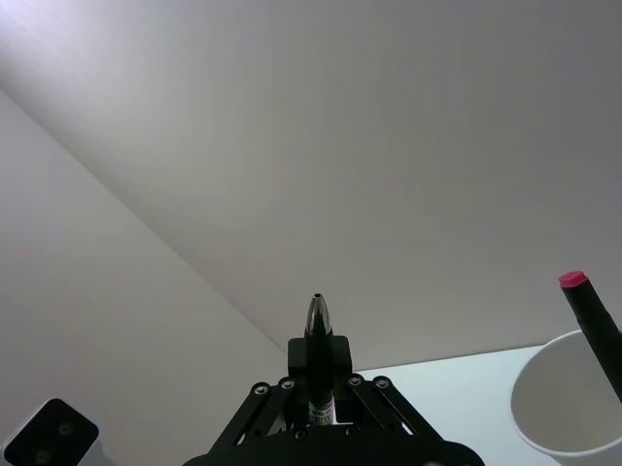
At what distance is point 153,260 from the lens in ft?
2.582

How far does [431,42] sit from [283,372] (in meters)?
0.738

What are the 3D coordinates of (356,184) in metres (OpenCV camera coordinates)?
(0.055, -0.056, 0.439)

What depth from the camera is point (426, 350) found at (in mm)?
584

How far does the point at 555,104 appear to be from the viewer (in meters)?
0.274

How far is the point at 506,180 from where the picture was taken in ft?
1.094

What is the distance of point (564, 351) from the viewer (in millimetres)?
264

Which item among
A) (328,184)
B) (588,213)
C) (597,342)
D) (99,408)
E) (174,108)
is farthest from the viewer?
(99,408)

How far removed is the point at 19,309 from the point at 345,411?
71.8cm

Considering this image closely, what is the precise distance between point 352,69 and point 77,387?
677mm

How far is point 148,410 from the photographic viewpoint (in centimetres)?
69.4

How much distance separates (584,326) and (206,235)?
2.056ft

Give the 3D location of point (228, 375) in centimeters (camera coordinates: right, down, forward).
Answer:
(-16.4, 29.4, 78.8)

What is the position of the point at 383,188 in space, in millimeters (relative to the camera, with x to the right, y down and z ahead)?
(82, -49, 420)

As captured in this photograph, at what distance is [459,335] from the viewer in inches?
20.32

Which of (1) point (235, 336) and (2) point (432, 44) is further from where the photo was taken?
(1) point (235, 336)

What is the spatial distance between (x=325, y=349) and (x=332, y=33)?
0.286 metres

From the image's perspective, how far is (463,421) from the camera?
1.466 ft

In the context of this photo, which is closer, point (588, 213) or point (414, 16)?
point (414, 16)

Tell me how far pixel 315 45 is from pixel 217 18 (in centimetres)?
11.7

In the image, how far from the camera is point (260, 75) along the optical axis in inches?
16.00

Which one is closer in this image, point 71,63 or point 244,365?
point 71,63

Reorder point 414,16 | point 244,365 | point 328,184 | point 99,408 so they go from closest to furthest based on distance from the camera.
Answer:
point 414,16 < point 328,184 < point 99,408 < point 244,365
